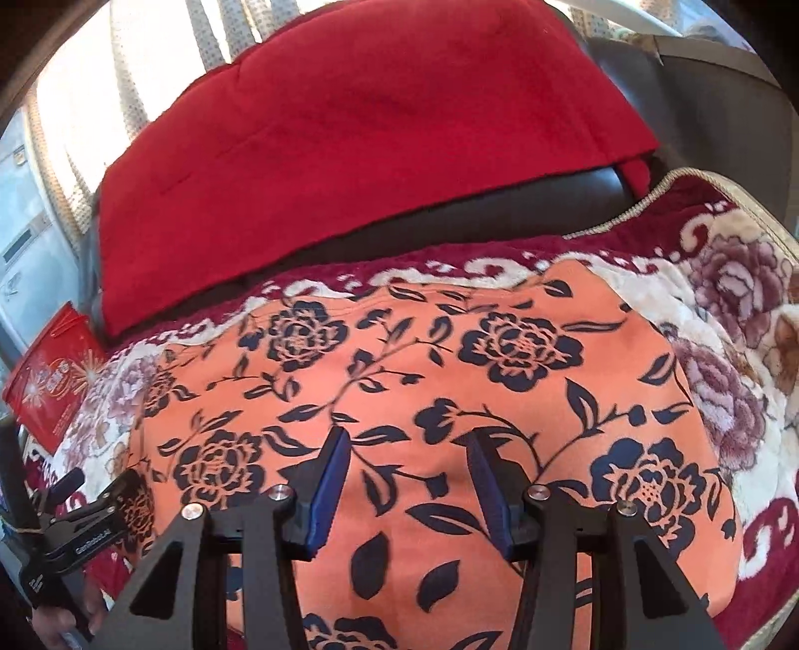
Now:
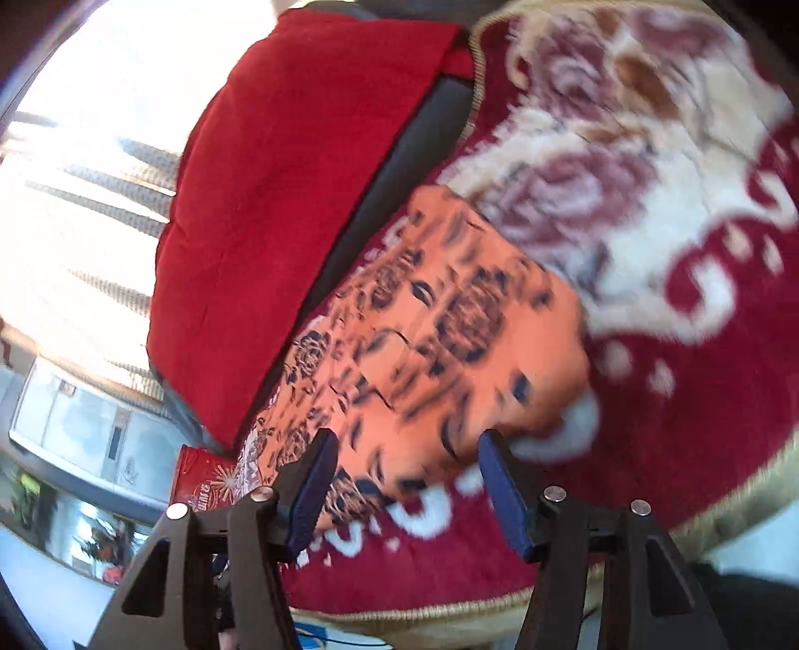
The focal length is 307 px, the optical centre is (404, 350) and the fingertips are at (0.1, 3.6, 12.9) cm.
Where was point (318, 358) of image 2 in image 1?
[310, 349]
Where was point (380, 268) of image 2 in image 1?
[487, 308]
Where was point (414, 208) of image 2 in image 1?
[553, 272]
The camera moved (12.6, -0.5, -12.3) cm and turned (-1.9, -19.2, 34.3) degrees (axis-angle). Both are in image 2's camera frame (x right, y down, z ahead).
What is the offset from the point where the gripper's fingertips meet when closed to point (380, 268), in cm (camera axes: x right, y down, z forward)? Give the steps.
In image 1: (487, 308)
Lens distortion: small
Without the rotation = (487, 308) rotated by (1.9, 19.2, -34.3) degrees = (557, 213)
Shift in x = 557 − 380 = 177 px
Pixels from centre = 557 − 404 = 153 px
Depth = (focal length × move right − pixels from centre × move ahead) / shift = (307 × 12.6 − 153 × (-12.3)) / 177 = (3868.2 − (-1881.9)) / 177 = 5750.1 / 177 = 32.5 cm
Right of the camera ≈ -2.6 cm
Down from the camera ≈ -9.0 cm
Offset = (right, down, depth) − fingertips = (-2.6, -9.0, 32.5) − (0.1, 3.6, 12.9) = (-2.7, -12.6, 19.6) cm
Between the fingers? no
